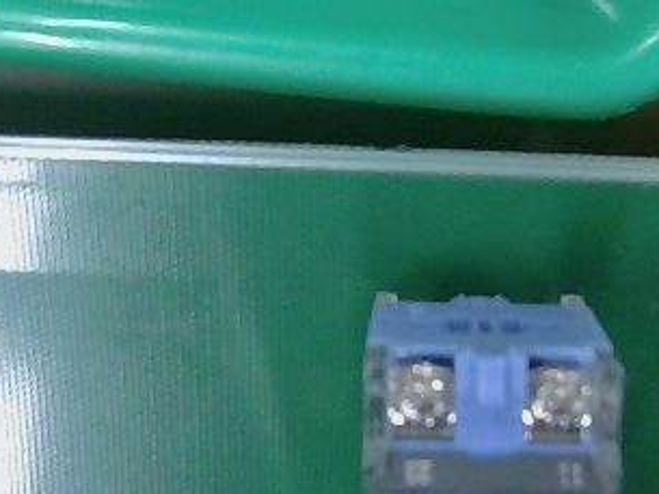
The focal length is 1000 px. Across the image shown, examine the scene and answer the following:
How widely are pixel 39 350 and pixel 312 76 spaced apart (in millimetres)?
66

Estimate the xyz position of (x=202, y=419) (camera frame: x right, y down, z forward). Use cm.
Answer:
(-2.0, 2.7, 15.5)

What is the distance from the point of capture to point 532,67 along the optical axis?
17.4 cm

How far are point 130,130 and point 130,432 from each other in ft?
0.256

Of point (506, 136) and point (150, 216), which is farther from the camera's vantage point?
point (506, 136)

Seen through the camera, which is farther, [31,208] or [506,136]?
[506,136]

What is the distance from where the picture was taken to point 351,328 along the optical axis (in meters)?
0.150

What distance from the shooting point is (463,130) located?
0.673 feet

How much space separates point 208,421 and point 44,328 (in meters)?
0.028

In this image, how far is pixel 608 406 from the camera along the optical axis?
0.124m

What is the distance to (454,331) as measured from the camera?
5.20 inches

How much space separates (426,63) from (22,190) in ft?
0.235

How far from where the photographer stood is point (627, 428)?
14.9 cm

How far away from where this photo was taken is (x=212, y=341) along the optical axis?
152 mm

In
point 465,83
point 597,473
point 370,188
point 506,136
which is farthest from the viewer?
point 506,136

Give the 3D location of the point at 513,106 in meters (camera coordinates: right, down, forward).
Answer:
(0.033, -0.025, 0.177)

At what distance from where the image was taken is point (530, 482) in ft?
0.409

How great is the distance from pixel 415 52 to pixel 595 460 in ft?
0.272

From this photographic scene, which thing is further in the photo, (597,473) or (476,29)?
(476,29)

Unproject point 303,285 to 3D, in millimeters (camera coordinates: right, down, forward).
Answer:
(-4, 6, 149)

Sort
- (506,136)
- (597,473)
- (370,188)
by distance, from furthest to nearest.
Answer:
1. (506,136)
2. (370,188)
3. (597,473)

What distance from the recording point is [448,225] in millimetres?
145

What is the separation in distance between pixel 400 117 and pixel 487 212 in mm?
66
